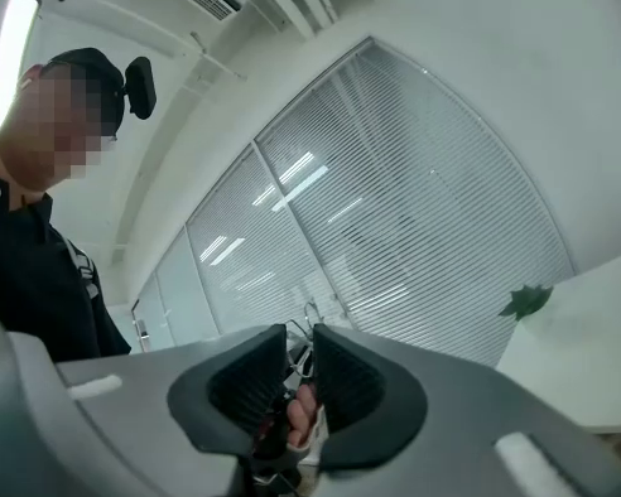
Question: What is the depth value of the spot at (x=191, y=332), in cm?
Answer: That's 168.8 centimetres.

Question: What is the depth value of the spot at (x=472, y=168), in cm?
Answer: That's 64.7 centimetres.

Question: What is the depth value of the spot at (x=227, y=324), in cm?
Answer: That's 140.0 centimetres.

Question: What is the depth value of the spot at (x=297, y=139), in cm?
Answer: That's 100.9 centimetres.

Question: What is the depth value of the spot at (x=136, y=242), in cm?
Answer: That's 229.1 centimetres.

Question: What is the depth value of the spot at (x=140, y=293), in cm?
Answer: That's 236.5 centimetres.

